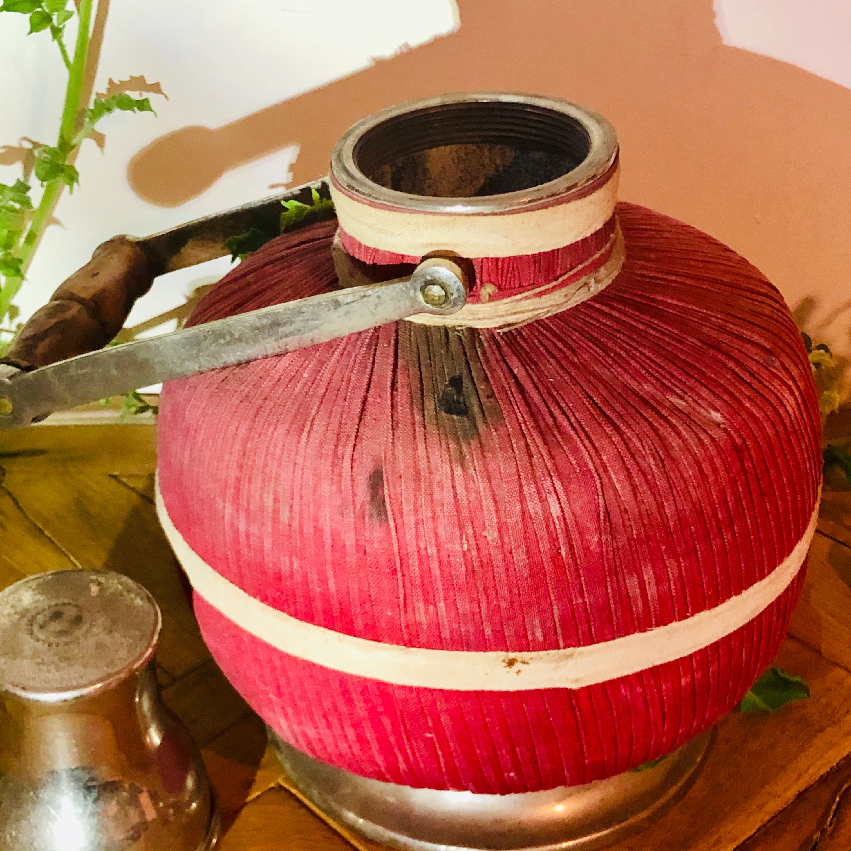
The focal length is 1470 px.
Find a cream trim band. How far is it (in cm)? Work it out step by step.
Position in the image: (483, 662)
Opposite edges: (192, 586), (754, 616)
Apparent span = sqrt((754 - 192)^2 + (616 - 586)^2) = 563 px
Physical span ≈ 22.2 cm
Depth = focal length * physical span / apparent span = 1470 * 22.2 / 563 = 58.0 cm
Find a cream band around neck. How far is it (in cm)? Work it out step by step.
Position in the image: (478, 227)
Opposite edges: (346, 230), (613, 212)
Apparent span = sqrt((613 - 346)^2 + (230 - 212)^2) = 268 px
Physical span ≈ 10.4 cm
Depth = focal length * physical span / apparent span = 1470 * 10.4 / 268 = 57.0 cm
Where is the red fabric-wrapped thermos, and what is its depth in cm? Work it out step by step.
Position in the image: (499, 479)
Opposite edges: (295, 745), (688, 229)
Apparent span = sqrt((688 - 295)^2 + (745 - 229)^2) = 649 px
Physical span ≈ 25.6 cm
Depth = focal length * physical span / apparent span = 1470 * 25.6 / 649 = 58.0 cm
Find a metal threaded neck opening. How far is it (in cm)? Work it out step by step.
Position in the image: (475, 153)
Opposite edges: (332, 163), (615, 143)
Apparent span = sqrt((615 - 332)^2 + (163 - 143)^2) = 284 px
Physical span ≈ 12.5 cm
Depth = focal length * physical span / apparent span = 1470 * 12.5 / 284 = 64.7 cm
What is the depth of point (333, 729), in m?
0.612
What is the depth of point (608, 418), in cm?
55.9
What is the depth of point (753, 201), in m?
0.877
